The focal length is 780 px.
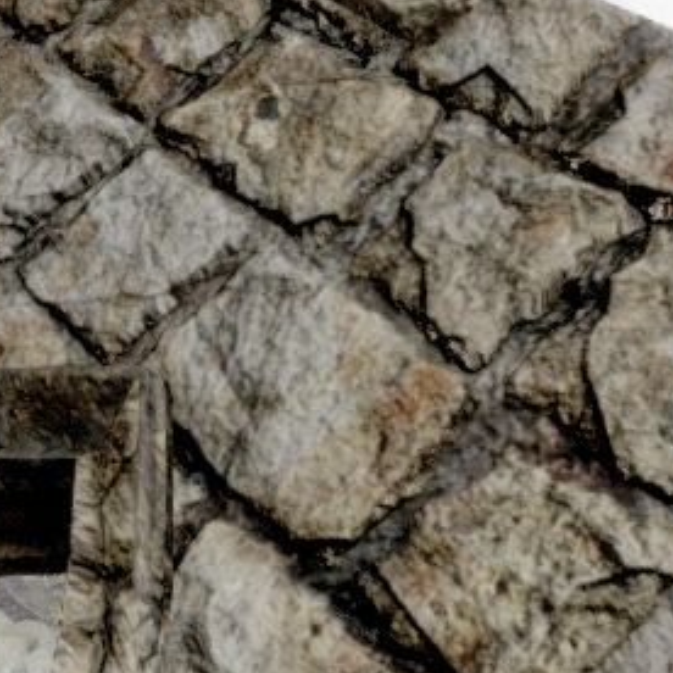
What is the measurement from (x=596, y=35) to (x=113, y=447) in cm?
117

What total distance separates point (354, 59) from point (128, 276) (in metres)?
0.64

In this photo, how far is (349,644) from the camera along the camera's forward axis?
109cm

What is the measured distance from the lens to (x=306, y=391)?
1.34m

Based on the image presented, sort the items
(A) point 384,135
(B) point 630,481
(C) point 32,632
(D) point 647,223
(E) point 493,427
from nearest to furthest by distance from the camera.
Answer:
1. (B) point 630,481
2. (E) point 493,427
3. (D) point 647,223
4. (A) point 384,135
5. (C) point 32,632

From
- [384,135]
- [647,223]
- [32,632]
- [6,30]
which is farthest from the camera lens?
[32,632]

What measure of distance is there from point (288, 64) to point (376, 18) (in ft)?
0.66

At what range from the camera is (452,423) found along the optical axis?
1236 mm

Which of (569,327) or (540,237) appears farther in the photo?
(540,237)

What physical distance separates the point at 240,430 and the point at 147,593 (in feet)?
1.05

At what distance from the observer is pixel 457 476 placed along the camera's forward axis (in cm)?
119

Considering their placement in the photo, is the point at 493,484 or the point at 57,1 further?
the point at 57,1

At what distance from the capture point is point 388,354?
52.5 inches

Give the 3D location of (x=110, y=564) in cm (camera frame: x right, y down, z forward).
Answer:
(-36, 37, 121)

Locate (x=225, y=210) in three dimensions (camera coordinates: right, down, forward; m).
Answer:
(-0.21, -0.23, 1.60)

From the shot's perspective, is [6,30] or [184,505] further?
[6,30]

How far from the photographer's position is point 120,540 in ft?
3.96

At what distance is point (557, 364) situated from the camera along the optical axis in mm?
1245

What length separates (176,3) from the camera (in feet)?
6.44

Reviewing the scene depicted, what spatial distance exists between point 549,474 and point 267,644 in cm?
50

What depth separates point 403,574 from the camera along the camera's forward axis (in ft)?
3.68

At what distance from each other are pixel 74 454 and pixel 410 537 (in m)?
0.61

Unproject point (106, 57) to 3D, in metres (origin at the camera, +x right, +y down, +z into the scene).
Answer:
(-0.52, -0.60, 1.93)
